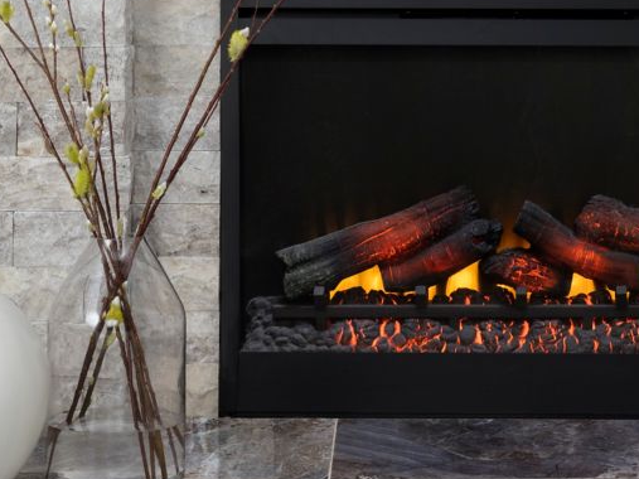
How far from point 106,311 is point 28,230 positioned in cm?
51

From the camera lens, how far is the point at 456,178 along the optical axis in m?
2.70

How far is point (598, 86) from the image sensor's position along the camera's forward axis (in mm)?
2659

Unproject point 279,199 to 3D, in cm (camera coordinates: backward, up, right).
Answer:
(-269, 9, -9)

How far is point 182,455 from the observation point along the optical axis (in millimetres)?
2236

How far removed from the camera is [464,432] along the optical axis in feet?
8.29

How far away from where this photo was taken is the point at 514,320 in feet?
8.76

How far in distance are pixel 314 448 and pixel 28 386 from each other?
644 millimetres

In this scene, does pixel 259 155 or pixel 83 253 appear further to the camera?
pixel 259 155

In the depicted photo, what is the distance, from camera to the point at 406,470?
227 cm

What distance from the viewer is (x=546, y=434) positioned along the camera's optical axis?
98.8 inches

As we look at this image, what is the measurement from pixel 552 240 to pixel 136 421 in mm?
1016

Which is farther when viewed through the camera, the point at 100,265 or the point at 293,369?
the point at 293,369

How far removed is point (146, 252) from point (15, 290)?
477 millimetres

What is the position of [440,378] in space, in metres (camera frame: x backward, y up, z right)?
(-2.64, -0.30, 0.26)

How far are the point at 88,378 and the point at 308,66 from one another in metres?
0.87

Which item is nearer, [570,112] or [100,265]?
[100,265]

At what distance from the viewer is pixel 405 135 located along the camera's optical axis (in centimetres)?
269

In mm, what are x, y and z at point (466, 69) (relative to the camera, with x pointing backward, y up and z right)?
(-2665, 371, 323)

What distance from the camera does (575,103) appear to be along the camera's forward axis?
2.67 meters

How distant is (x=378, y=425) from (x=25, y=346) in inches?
33.6
